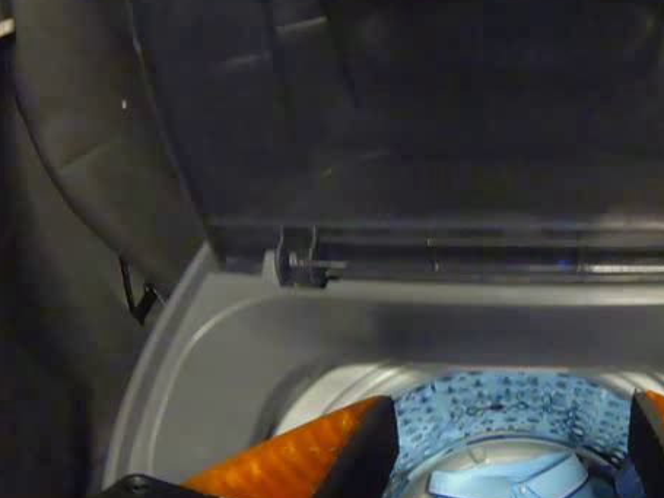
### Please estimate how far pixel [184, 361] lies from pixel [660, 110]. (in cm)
26.4 cm

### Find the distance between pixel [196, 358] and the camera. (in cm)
24.7 cm

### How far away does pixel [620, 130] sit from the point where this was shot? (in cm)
16.3 cm

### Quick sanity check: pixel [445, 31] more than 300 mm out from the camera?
no

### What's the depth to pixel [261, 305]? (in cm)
26.1 cm

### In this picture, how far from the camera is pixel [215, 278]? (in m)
0.281 m

